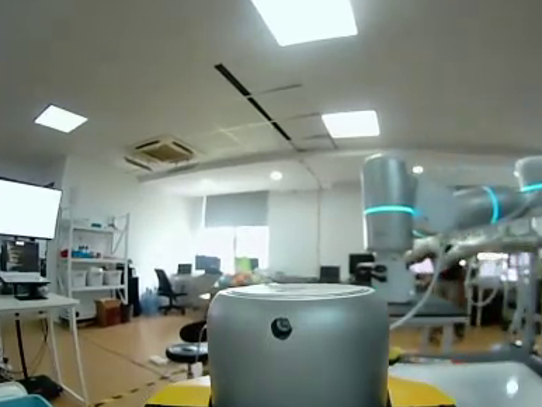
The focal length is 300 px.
### The spot at (145, 187) further away than the spot at (289, 330)?
A. Yes B. No
A.

### The spot at (233, 204) further away than the spot at (538, 184)?
A. No B. Yes
B.

### The spot at (211, 32) further away than the spot at (259, 62)?
A. No B. Yes
A.

### I'm wondering how far the spot at (145, 187) is from the spot at (259, 62).
A. 685 centimetres B. 375 centimetres
B.

### How much distance separates the camera from the spot at (402, 73)?
A. 228 centimetres B. 130 centimetres
A.

